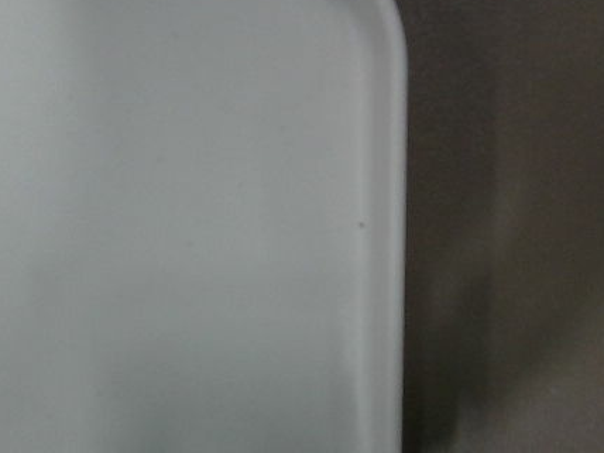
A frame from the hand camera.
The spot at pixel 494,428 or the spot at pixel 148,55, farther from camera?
In terms of distance to the camera, between the spot at pixel 494,428 and the spot at pixel 148,55 the larger belongs to the spot at pixel 494,428.
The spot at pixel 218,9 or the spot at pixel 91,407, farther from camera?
In terms of distance to the camera, between the spot at pixel 218,9 and the spot at pixel 91,407 the larger belongs to the spot at pixel 91,407.
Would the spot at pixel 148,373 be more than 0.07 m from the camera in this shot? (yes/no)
Yes.
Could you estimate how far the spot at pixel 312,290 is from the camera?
The depth of the spot at pixel 312,290 is 0.141 m.
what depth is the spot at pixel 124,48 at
From the lens, the spot at pixel 124,48 is about 0.128 m away.
